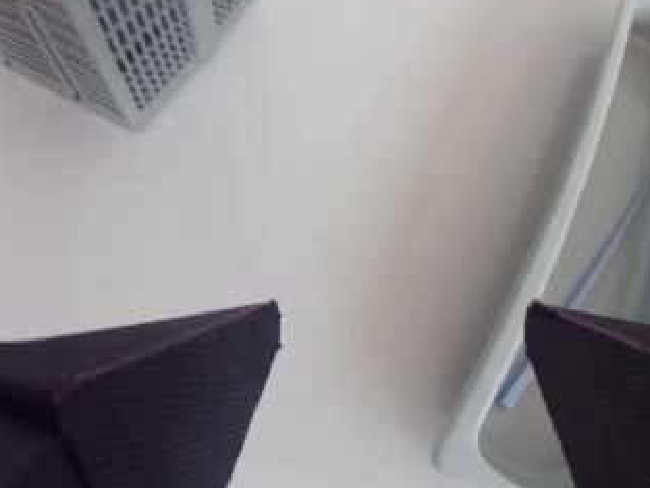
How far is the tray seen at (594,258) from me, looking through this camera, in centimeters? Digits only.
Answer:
23.0
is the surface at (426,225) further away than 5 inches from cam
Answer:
Yep
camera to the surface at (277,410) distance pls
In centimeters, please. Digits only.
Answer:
21.3
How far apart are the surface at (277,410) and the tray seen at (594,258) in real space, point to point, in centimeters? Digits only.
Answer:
18.5
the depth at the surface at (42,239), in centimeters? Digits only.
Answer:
24.6
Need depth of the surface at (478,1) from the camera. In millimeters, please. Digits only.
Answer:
308
